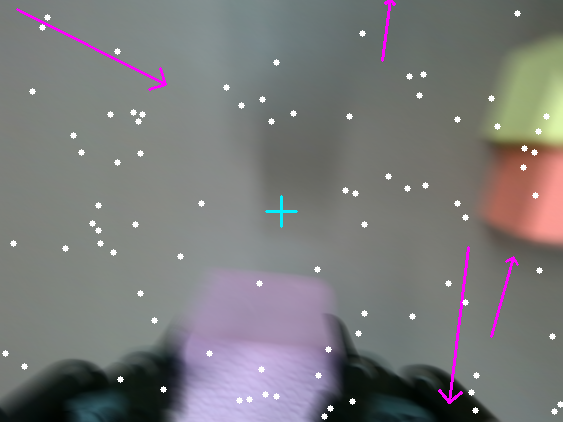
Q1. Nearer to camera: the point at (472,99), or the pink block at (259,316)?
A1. pink block at (259,316)

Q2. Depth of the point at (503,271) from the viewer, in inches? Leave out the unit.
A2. 11.6

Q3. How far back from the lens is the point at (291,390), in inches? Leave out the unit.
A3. 4.7

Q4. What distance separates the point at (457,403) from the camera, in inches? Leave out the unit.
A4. 3.7

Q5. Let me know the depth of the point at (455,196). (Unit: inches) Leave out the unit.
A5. 11.1

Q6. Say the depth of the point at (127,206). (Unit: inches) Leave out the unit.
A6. 11.5

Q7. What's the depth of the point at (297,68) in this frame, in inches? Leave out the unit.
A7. 10.4

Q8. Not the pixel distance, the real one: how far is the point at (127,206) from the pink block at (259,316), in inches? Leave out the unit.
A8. 8.1

